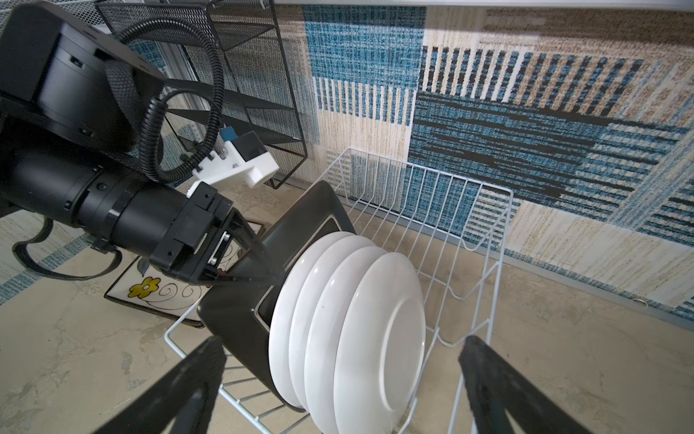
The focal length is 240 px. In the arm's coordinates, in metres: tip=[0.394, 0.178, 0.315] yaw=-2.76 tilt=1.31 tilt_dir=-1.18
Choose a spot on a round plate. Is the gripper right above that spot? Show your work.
Round plate: pixel (381, 336)
Where the gripper would land: below the picture
Offset right in the picture ≈ 0.032 m
Offset up in the picture ≈ 0.066 m
Picture right, in the arm's axes = (cos(yaw), sin(yaw)) = (cos(-2.76), sin(-2.76)) = (-0.928, -0.372)
Picture up, in the arm's axes = (-sin(yaw), cos(yaw)) = (0.372, -0.928)
Move = offset right × picture right + offset up × picture up = 0.032 × (-0.928, -0.372) + 0.066 × (0.372, -0.928) = (-0.005, -0.073) m
Target = tip + move = (0.394, 0.178) + (-0.005, -0.073) = (0.389, 0.105) m
Distance to move = √((-0.005)² + (-0.073)²) = 0.073 m
Lined up (within 0.02 m)? 0.073 ≥ 0.02, so no
